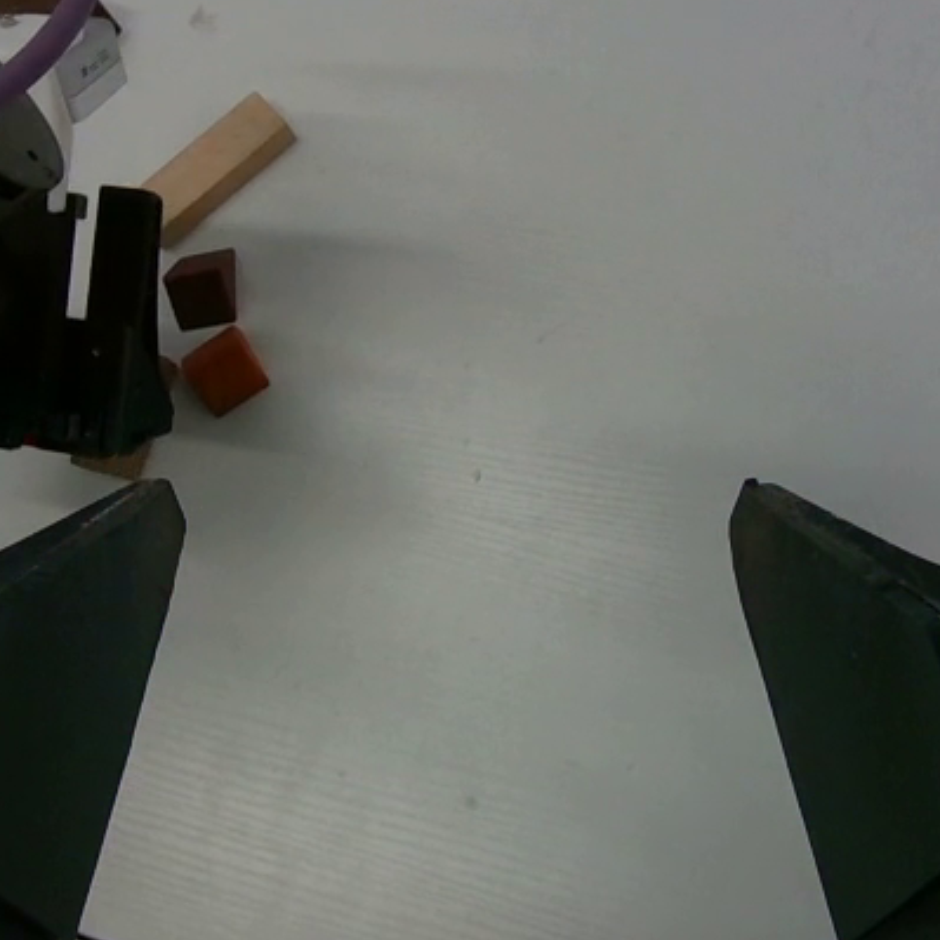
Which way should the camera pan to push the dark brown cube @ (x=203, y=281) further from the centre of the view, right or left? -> Right
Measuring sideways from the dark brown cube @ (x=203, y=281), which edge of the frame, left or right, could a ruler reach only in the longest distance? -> Right
